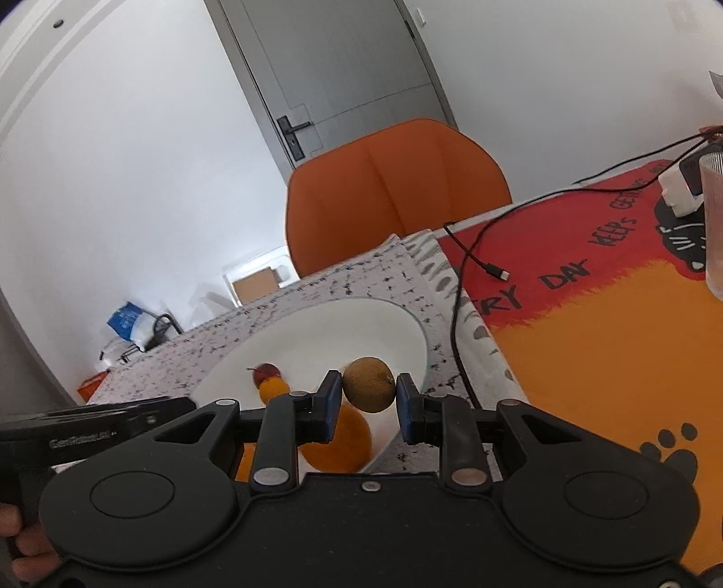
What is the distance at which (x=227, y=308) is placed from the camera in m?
1.718

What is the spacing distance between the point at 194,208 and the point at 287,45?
958mm

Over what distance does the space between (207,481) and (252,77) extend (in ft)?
5.677

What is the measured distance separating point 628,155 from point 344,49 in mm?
1337

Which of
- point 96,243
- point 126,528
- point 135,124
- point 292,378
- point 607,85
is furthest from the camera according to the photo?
point 96,243

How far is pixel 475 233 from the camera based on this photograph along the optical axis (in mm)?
407

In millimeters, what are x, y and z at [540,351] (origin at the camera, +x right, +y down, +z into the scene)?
(116, 36, 210)

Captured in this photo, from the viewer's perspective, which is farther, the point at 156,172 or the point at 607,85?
the point at 156,172

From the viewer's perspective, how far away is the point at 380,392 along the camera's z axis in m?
0.125

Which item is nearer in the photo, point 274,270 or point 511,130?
point 511,130

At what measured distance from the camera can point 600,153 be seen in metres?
0.614

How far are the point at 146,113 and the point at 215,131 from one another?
1.501 ft

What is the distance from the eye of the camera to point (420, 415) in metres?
0.094

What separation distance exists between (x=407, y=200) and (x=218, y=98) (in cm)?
128.3

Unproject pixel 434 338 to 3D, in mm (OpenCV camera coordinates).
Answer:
(48, 30, 256)

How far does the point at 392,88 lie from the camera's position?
4.537 ft

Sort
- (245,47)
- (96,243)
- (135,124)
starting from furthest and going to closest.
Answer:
1. (96,243)
2. (135,124)
3. (245,47)

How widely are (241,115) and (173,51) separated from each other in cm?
58.4

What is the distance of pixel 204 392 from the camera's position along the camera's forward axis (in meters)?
0.258

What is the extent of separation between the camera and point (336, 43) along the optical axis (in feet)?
4.118

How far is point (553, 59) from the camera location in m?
0.579

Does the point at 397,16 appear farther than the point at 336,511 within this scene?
Yes

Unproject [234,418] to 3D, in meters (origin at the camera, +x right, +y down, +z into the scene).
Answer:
(-0.037, 0.032, 0.082)
